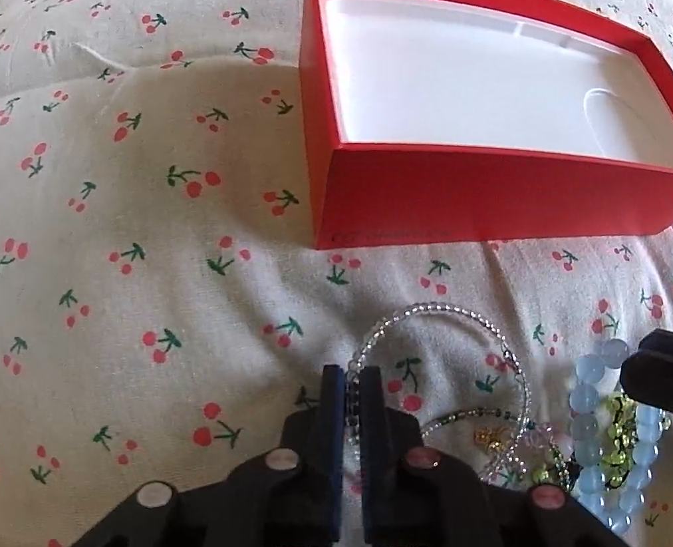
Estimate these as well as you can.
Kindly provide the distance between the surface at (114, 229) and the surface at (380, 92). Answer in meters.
Approximately 0.10 m.
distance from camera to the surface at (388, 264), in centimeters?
The camera is 14 cm from the surface at (388, 264).
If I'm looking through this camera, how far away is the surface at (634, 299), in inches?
Close to 6 in.
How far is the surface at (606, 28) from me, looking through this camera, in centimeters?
Somewhere near 14 cm.
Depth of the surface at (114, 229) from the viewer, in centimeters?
12 cm, roughly.
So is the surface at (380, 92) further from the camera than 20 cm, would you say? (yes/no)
no
